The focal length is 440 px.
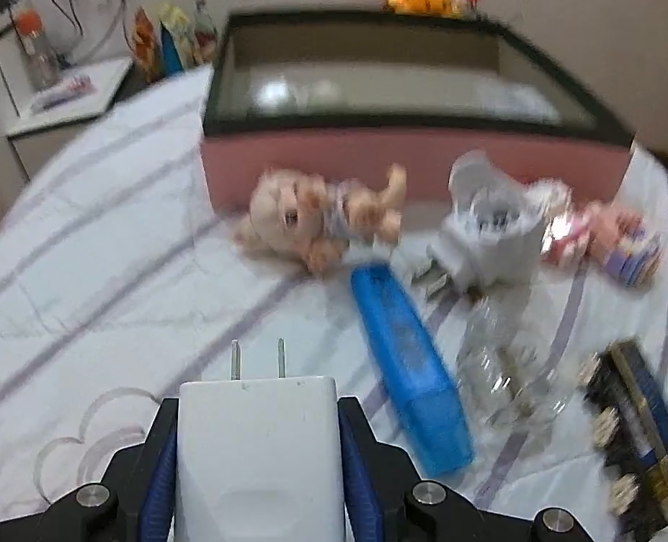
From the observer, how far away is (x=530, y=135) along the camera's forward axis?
24.0 cm

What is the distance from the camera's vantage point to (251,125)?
22.1 centimetres

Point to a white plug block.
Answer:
(259,478)

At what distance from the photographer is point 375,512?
7.4 centimetres

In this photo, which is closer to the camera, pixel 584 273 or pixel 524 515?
pixel 524 515

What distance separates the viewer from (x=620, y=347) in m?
0.184

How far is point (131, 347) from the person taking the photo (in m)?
0.182

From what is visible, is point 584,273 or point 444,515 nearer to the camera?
point 444,515

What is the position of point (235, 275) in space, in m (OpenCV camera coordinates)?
(-0.048, 0.002, 0.216)

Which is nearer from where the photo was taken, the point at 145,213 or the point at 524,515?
the point at 524,515

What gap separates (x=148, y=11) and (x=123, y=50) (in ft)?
0.498

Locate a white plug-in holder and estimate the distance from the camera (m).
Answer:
(490,232), 0.197 m

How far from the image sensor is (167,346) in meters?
0.184

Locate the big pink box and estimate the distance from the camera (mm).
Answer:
(410,160), 246 mm

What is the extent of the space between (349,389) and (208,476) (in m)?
0.092

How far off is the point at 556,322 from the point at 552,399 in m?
0.047

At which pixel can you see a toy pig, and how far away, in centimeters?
(324, 214), 20.8 centimeters

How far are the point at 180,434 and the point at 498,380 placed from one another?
130 millimetres

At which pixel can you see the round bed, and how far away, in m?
[121, 283], 0.208 m

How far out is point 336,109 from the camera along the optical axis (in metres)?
0.227

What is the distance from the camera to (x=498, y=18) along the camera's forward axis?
1290 mm

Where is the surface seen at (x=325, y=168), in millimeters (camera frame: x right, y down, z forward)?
(-4, -57, 243)

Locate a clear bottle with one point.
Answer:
(504, 376)
